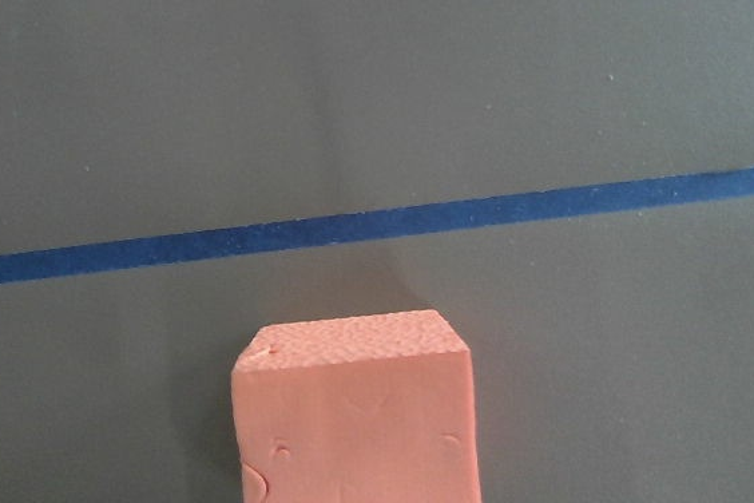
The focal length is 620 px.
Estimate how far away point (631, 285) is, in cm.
20.4
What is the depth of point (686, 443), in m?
0.20
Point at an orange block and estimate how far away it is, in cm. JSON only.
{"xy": [353, 408], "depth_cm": 14.8}
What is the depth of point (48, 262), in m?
0.21
